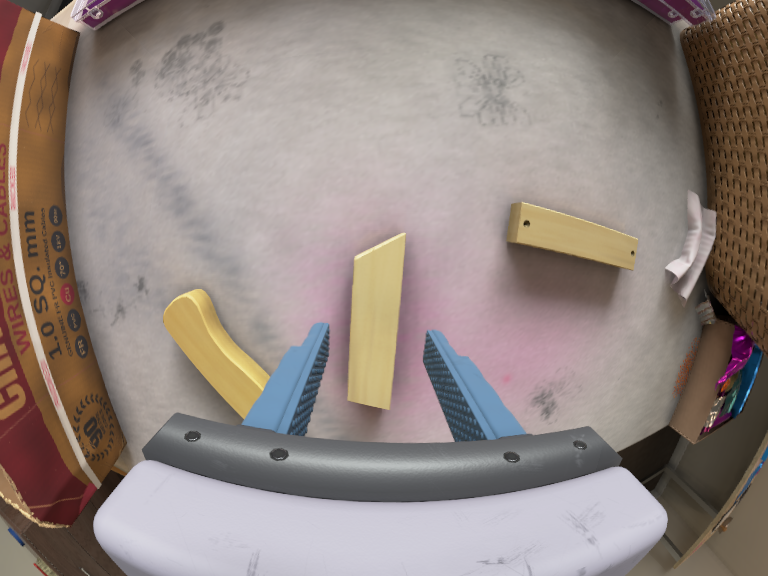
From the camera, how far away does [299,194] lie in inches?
9.18

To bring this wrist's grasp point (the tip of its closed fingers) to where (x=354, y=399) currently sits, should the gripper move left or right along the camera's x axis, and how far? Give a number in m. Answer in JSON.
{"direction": "left", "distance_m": 0.020}

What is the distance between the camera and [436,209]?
0.242 metres

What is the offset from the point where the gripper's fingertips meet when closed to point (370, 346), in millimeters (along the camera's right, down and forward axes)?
(-6, 8, 31)

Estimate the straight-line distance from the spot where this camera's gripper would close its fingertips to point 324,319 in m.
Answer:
0.069

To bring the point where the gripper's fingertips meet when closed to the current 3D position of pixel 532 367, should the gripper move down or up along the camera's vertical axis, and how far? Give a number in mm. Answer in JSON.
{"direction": "down", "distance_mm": 43}

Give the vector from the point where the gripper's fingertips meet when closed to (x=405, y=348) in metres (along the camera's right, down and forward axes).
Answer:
(0.024, 0.016, 0.059)

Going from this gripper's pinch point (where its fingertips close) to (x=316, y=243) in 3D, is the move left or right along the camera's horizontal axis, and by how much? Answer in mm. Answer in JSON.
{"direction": "left", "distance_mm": 51}

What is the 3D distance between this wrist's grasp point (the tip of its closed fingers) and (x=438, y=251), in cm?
9.5

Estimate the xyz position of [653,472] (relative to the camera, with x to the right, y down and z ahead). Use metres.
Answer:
(2.088, 1.429, 1.360)

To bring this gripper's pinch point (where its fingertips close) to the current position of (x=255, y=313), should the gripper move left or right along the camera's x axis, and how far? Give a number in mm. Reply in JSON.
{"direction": "left", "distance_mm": 109}

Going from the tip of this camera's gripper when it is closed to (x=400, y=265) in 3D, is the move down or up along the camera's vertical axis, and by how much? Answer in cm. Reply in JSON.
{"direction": "up", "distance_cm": 5.4}

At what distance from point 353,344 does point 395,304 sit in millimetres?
46

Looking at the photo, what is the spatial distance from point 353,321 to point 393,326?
0.031m

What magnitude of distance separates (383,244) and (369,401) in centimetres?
13.2

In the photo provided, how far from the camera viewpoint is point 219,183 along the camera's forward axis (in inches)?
8.91

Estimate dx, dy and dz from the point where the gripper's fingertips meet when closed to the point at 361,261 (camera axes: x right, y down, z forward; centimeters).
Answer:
(-1.2, -5.7, 1.8)

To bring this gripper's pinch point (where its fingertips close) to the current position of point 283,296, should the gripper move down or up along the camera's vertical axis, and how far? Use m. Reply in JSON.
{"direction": "up", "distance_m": 0.030}

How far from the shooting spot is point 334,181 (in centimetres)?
23.3

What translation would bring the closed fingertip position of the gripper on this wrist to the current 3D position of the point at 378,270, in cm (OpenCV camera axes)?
(0.1, -5.1, 2.0)
